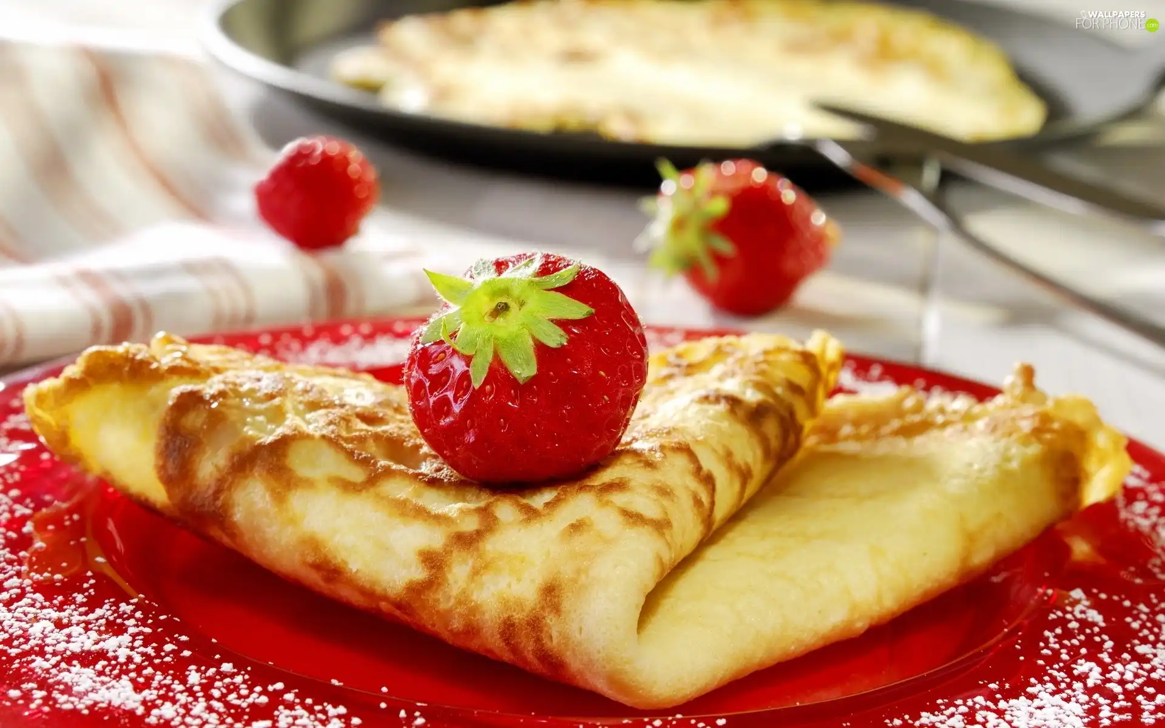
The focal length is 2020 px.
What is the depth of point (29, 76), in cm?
54.3
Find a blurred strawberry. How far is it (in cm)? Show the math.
Position in the image: (736, 234)
Edges: (645, 204), (827, 260)
Size in pixels = sqrt((827 - 645)^2 + (260 - 204)^2) = 190 px
Actual size: about 4.6 cm
Distance from the camera = focal length * actual size / size in pixels = 2020 * 4.6 / 190 = 48.9 cm
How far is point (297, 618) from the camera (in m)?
0.30
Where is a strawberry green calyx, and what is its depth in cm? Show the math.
Position in the image: (503, 315)
Edges: (421, 335), (593, 309)
Size in pixels = sqrt((593 - 421)^2 + (335 - 309)^2) = 174 px
Actual size: about 2.4 cm
Distance from the camera = focal length * actual size / size in pixels = 2020 * 2.4 / 174 = 27.9 cm
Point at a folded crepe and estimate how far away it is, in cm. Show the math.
Position in the image: (604, 529)
Edges: (33, 423), (1101, 496)
Size in pixels = sqrt((1101 - 33)^2 + (496 - 423)^2) = 1070 px
Actual size: about 15.9 cm
Distance from the camera = focal length * actual size / size in pixels = 2020 * 15.9 / 1070 = 30.0 cm
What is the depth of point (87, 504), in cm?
32.0
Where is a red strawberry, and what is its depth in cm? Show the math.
Position in the image: (525, 369)
Edges: (421, 432), (630, 306)
Size in pixels = sqrt((630 - 421)^2 + (432 - 306)^2) = 244 px
Actual size: about 3.4 cm
Distance from the camera = focal length * actual size / size in pixels = 2020 * 3.4 / 244 = 28.1 cm
